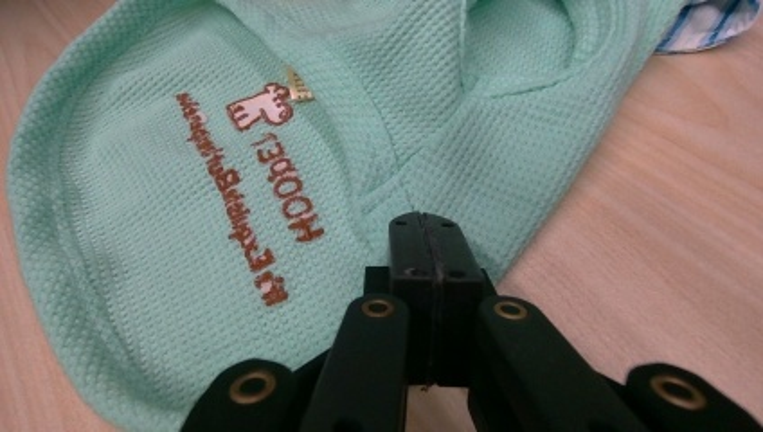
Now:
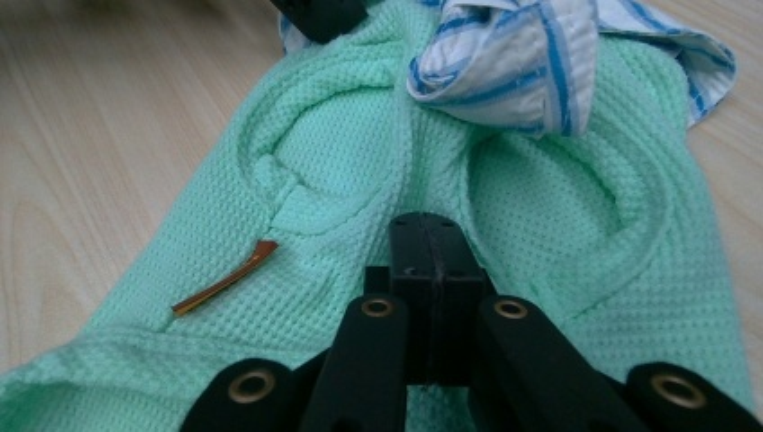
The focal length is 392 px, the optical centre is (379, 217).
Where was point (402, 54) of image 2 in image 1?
out of view
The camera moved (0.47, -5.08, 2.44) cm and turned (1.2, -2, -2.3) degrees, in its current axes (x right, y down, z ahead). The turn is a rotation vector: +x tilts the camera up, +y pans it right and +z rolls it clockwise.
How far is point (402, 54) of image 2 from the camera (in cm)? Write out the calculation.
In image 1: out of view, so can't triangulate
Depth ≈ 12.7 cm
